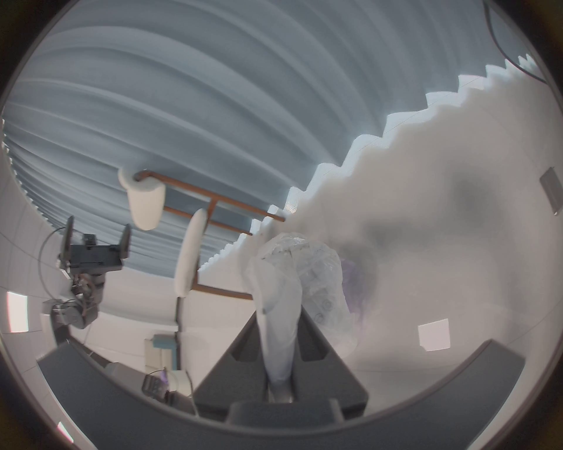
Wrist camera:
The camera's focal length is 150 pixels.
[request] How far apart, point to point, are point (x=345, y=221) and point (x=262, y=125) in centimetres?
[reply] 46.1cm
[request] Compared to point (x=345, y=221), how much farther from the lens is point (x=230, y=279) in centimetres?
[reply] 65.3cm
[request] Is point (x=227, y=160) nearer the camera than point (x=401, y=152) is?
[reply] No
[request] Could you check if point (x=402, y=281) is closer to the camera than 10cm?
[reply] No
[request] Please tell me the depth of point (x=262, y=125) as seen from the camera. Measure in centimetres.
[reply] 48.7cm
[request] Camera distance of point (x=259, y=190) in centimetres?
[reply] 71.1cm
[request] For the log: distance between point (x=259, y=190) and point (x=227, y=160) in centimetres?
[reply] 20.6cm
